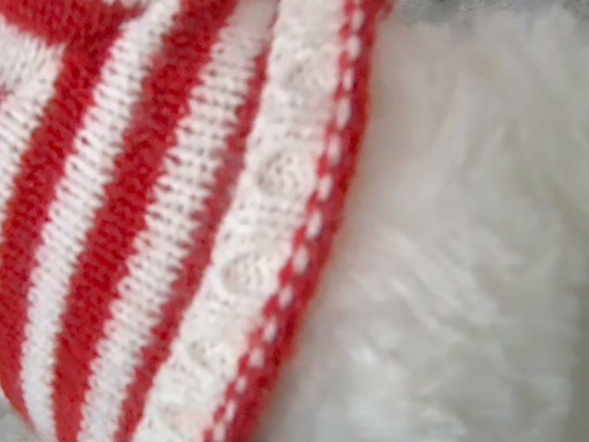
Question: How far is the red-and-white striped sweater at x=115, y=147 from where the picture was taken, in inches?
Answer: 3.3in.

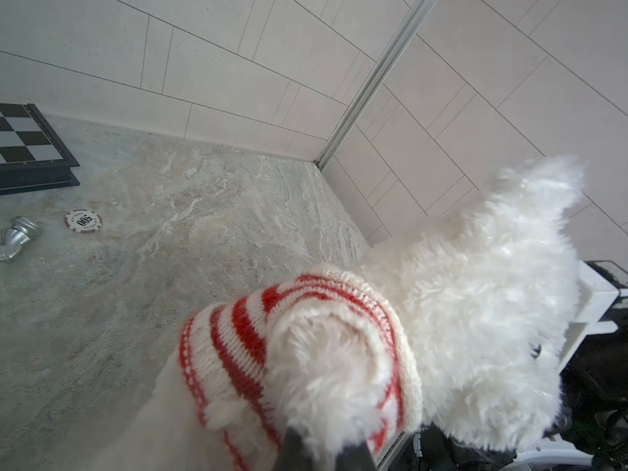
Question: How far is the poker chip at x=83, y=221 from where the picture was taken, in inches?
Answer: 15.5in.

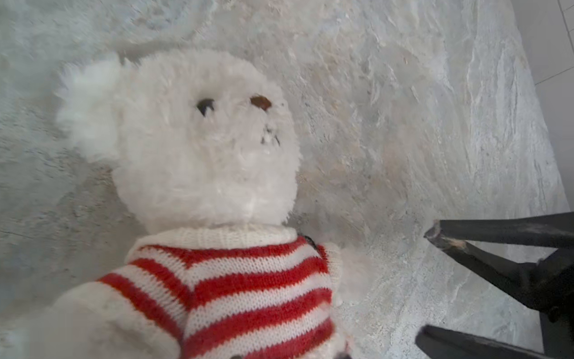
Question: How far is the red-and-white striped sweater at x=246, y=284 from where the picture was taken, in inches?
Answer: 5.6in.

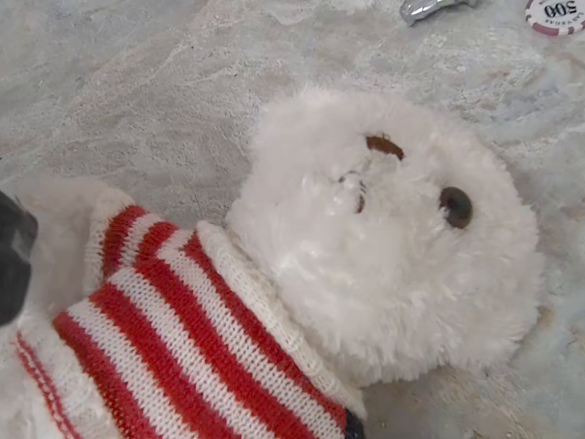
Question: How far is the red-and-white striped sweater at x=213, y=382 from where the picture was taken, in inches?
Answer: 6.3in.

